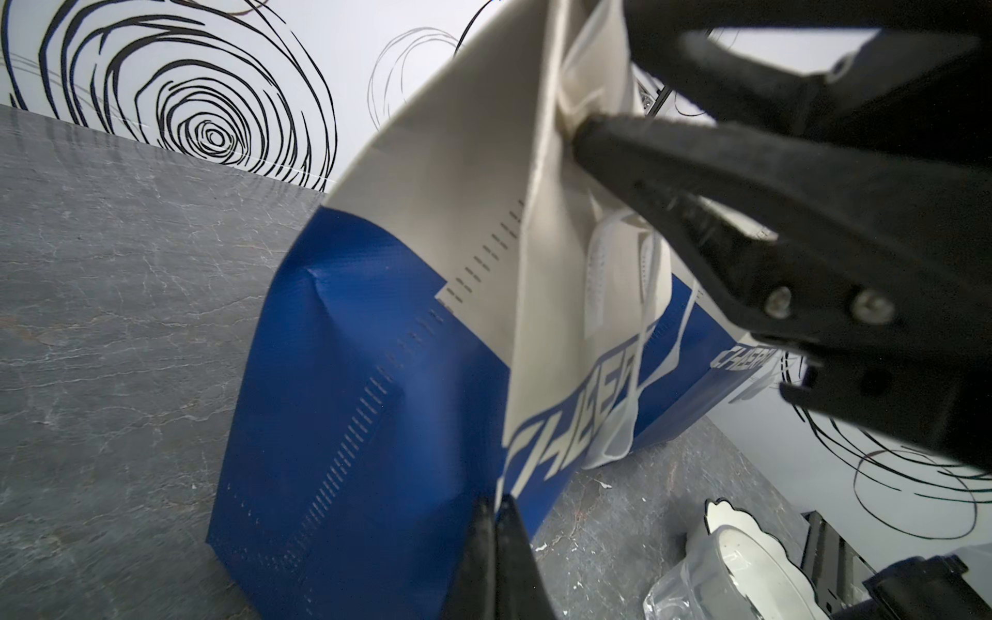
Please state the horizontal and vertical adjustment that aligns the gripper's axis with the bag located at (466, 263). left: 0.3 inches; up: 2.3 inches
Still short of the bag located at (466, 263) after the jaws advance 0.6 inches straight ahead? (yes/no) yes
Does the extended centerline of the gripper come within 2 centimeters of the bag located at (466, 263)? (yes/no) no
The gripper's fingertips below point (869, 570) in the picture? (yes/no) no
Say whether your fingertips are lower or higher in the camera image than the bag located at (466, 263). lower
